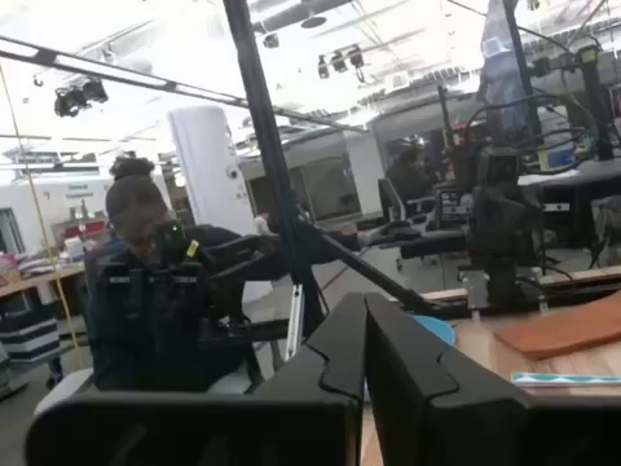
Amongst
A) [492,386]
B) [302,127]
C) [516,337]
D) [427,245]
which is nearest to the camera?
[492,386]

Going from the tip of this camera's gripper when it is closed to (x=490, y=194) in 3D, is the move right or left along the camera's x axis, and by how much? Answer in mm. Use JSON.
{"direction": "right", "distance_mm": 241}

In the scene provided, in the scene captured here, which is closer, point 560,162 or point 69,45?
point 560,162

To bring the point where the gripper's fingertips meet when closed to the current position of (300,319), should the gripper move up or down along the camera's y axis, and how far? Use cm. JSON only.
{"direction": "down", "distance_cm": 13.8}

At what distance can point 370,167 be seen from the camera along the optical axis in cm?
471.6

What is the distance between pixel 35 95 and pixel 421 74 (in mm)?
3952

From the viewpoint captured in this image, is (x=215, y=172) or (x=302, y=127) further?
(x=302, y=127)

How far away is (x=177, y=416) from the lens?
36 mm

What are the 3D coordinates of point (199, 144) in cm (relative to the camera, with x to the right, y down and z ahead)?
(-101.1, -81.2, 389.9)

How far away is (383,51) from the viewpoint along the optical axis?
4.62 meters

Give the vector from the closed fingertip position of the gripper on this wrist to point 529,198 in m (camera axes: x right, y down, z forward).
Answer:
(0.285, -0.066, 0.455)

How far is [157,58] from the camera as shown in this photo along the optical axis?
4128mm

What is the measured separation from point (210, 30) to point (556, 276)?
4.05 meters

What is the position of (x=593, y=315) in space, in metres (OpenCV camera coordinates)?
(0.406, 0.118, 0.588)

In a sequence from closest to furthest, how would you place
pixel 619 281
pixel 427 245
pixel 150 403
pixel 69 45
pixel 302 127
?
pixel 150 403, pixel 619 281, pixel 427 245, pixel 69 45, pixel 302 127

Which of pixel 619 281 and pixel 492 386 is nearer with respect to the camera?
pixel 492 386

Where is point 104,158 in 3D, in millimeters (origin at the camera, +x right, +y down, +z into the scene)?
(-2180, -787, 4507)

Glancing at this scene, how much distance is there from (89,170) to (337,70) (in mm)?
2845

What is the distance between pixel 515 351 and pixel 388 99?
4457 mm

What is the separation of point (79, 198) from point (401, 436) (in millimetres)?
4917

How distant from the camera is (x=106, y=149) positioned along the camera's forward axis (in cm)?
451.5

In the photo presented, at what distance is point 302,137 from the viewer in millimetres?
4783

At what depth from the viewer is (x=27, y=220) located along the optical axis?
422.2 cm

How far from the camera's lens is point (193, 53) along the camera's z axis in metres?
4.22

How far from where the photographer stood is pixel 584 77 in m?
1.46

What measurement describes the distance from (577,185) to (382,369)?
1243 millimetres

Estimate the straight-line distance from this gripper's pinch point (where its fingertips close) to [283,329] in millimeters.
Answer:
775
